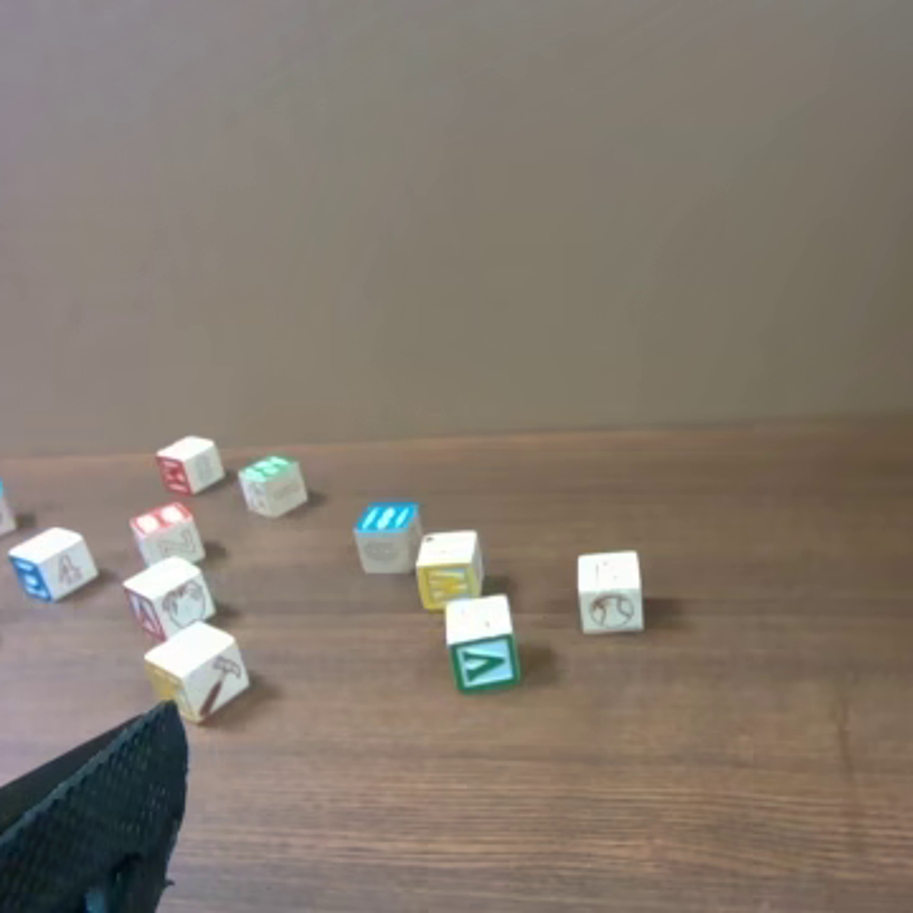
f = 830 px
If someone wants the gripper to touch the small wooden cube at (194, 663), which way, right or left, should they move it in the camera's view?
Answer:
left
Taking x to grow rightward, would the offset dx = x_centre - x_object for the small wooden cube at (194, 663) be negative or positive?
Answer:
positive
